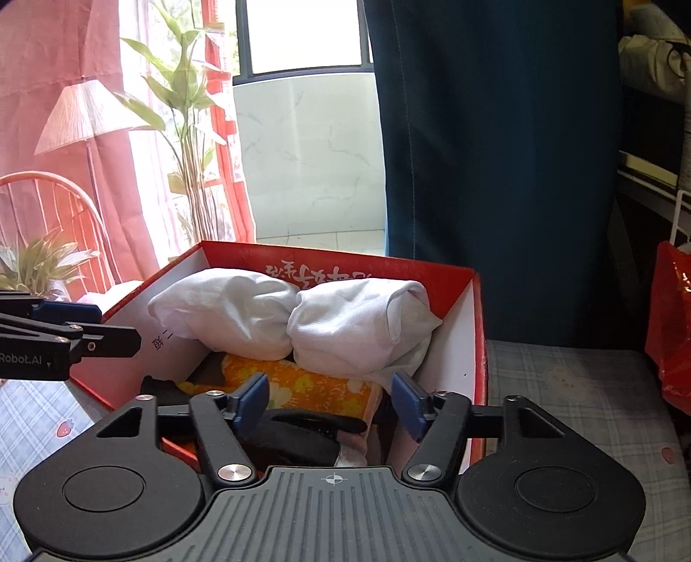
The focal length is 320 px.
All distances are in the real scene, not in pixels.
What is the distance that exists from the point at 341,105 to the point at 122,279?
1572mm

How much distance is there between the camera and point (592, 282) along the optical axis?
29.3cm

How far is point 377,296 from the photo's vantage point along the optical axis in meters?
0.246

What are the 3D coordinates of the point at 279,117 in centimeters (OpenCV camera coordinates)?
(-29.4, -107.5, 164.6)

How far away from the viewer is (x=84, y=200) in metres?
0.463

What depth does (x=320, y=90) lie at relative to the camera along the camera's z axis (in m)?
1.562

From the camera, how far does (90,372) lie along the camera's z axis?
21.9 cm

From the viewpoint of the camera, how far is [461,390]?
184mm

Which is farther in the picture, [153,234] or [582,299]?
[153,234]

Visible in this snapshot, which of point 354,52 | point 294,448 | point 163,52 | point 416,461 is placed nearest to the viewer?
point 416,461

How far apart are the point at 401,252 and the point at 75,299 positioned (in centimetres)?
59.6

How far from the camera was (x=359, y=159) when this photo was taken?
5.878ft

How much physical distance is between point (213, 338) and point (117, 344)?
0.126 meters

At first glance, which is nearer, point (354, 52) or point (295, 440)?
point (295, 440)

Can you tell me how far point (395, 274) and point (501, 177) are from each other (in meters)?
0.162

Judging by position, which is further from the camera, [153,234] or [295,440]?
[153,234]

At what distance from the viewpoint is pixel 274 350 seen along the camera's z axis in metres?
0.287

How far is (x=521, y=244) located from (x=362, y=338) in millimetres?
237

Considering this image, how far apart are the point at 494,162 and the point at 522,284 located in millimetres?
150

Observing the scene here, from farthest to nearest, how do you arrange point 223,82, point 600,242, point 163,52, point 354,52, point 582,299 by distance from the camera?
point 354,52
point 223,82
point 163,52
point 582,299
point 600,242

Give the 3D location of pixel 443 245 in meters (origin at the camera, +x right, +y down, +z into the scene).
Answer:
(0.136, -0.068, 0.365)

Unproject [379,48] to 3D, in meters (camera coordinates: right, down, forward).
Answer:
(0.052, -0.265, 0.257)

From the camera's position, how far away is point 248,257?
1.129ft
